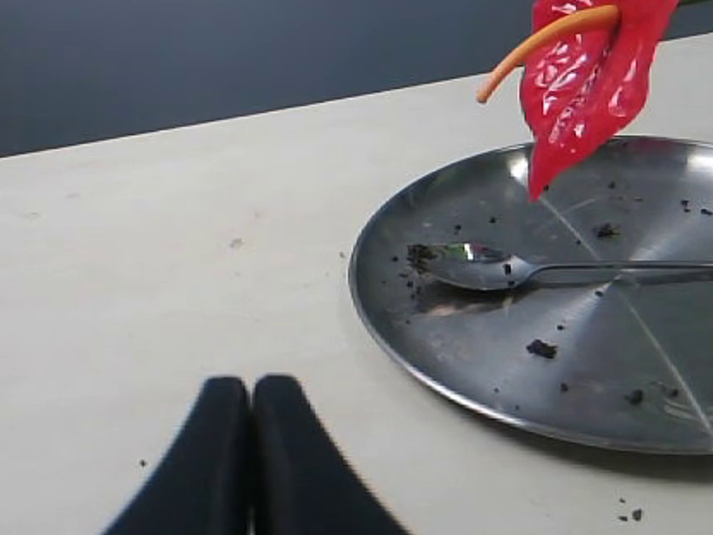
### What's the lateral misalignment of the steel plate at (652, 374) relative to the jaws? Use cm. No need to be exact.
18 cm to the right.

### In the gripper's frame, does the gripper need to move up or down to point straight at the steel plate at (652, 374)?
Down.

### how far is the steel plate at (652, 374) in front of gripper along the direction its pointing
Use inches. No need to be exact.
Around 9 in.

